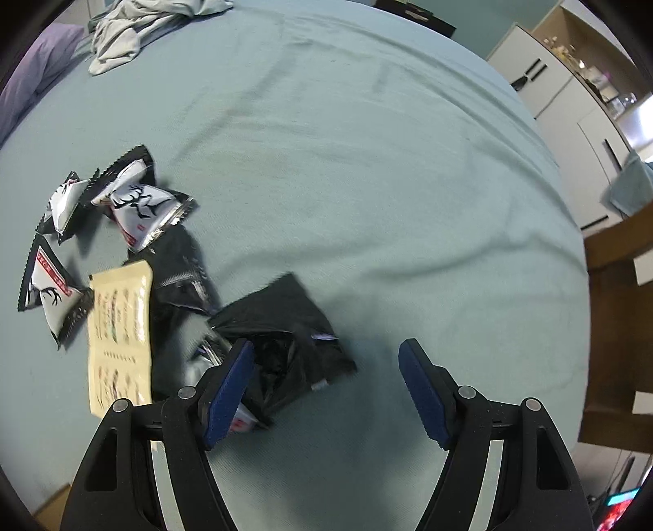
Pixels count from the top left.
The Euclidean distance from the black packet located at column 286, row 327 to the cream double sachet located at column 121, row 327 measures 6.7 centimeters.
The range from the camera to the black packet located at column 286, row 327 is 10.0 centimeters.
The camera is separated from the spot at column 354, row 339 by 11.4 centimeters.
